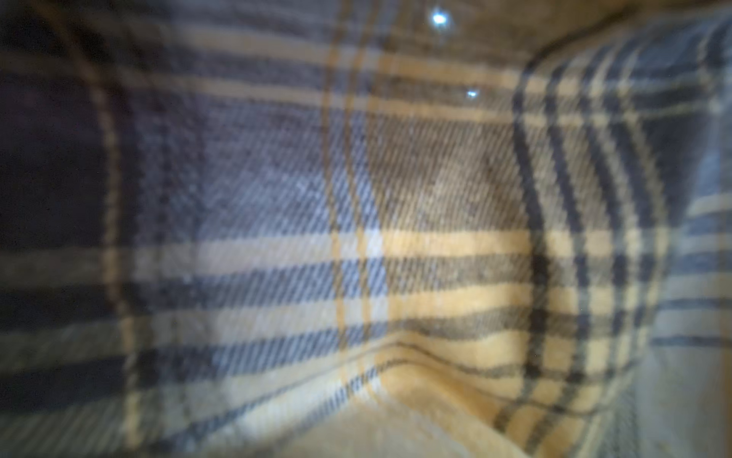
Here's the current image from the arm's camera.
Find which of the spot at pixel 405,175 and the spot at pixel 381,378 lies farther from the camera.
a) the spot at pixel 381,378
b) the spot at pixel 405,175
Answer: a
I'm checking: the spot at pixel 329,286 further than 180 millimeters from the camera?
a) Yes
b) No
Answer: b
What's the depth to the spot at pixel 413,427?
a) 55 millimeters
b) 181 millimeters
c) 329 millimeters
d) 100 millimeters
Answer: d
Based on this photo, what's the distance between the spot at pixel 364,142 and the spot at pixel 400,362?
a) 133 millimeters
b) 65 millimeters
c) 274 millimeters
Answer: b
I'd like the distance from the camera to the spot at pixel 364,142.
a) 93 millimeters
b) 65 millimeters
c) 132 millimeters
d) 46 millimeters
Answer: b
